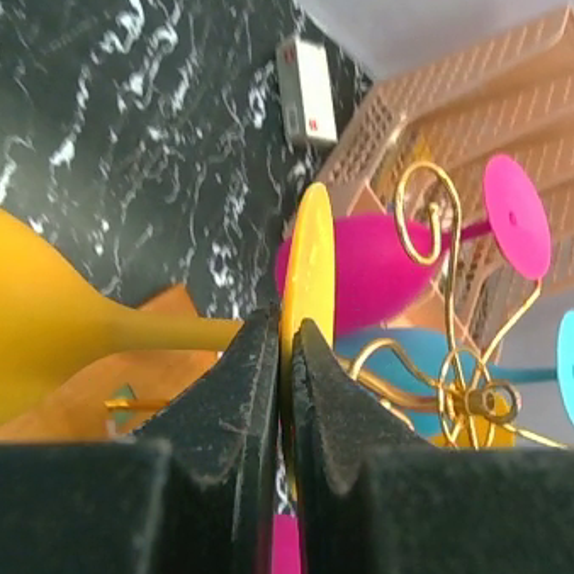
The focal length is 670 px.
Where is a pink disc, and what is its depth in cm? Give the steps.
Position in the image: (512, 199)
Edge pixels: (501, 155), (534, 278)
Apparent span = sqrt((534 - 501)^2 + (278 - 155)^2) = 127 px
Physical span ≈ 7.4 cm
Distance = focal length * physical span / apparent span = 670 * 7.4 / 127 = 39.0 cm
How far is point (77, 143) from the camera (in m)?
0.560
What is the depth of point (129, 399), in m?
0.525
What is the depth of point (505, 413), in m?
0.326
